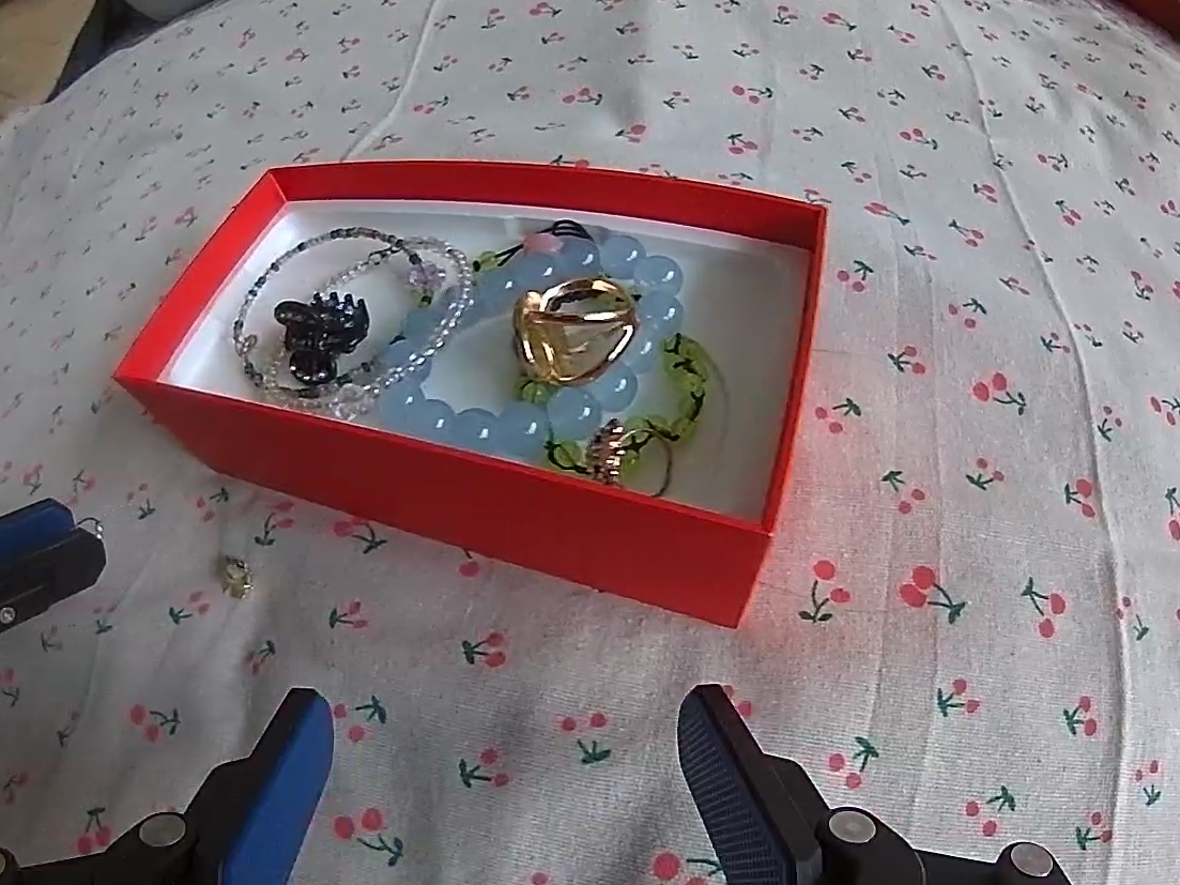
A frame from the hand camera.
- the jewelry at (554, 344) - width: 3 centimeters
- the jewelry at (554, 344) distance to camera: 14 centimeters
- measured distance the jewelry at (554, 344) to the red box at (661, 551): 5 centimeters
